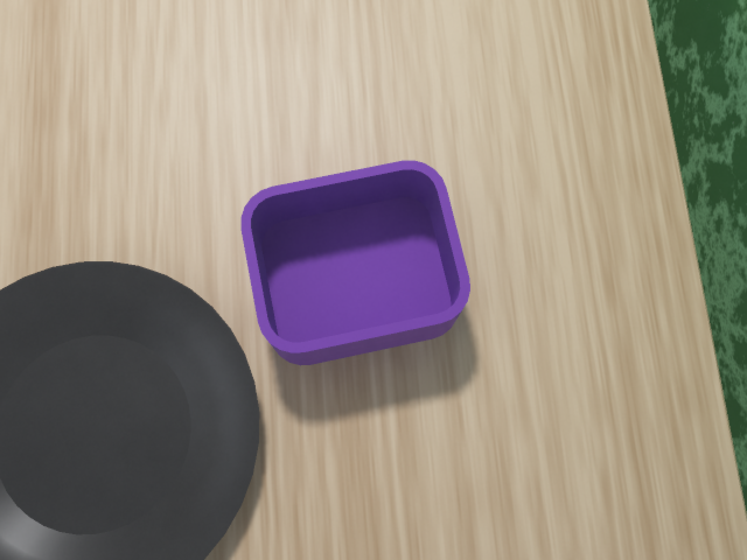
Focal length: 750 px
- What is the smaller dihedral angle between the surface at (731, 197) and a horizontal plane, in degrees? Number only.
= 90
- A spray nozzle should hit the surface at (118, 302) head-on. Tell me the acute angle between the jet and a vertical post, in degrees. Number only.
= 22
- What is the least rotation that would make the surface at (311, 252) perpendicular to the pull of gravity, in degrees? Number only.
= 0
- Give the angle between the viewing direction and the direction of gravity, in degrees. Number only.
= 14
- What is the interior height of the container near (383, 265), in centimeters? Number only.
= 5.5
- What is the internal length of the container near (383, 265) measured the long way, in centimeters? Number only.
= 12.7
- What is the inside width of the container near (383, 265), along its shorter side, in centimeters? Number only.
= 10.2
